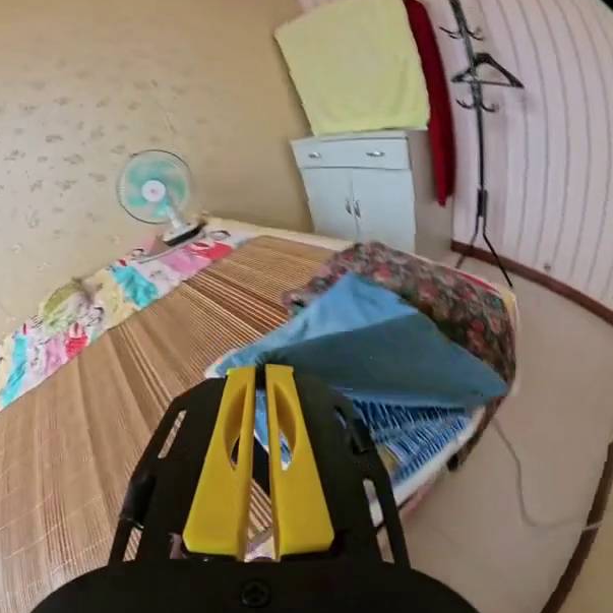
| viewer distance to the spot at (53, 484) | 35.4 cm |
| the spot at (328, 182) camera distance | 187.1 cm |
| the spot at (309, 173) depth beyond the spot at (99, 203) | 72.7 cm |
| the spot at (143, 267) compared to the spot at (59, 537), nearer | The spot at (59, 537) |
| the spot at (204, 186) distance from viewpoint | 155.6 cm |
